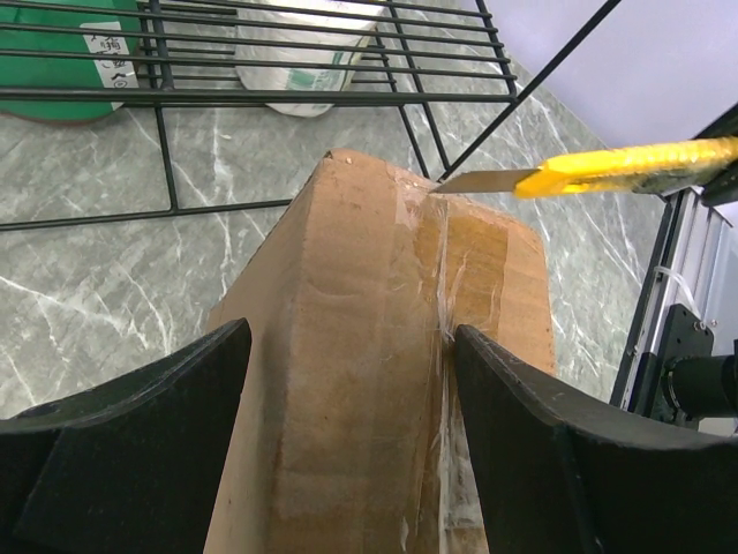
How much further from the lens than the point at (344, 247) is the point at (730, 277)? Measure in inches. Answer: 18.4
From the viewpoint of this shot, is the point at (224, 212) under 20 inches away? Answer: Yes.
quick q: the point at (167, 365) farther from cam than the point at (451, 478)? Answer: No.
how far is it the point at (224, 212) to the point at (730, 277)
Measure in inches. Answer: 25.8
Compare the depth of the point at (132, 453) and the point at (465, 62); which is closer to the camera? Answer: point at (132, 453)
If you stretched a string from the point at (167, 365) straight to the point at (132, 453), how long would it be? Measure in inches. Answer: 1.1
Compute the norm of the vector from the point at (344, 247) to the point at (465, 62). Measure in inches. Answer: 18.2
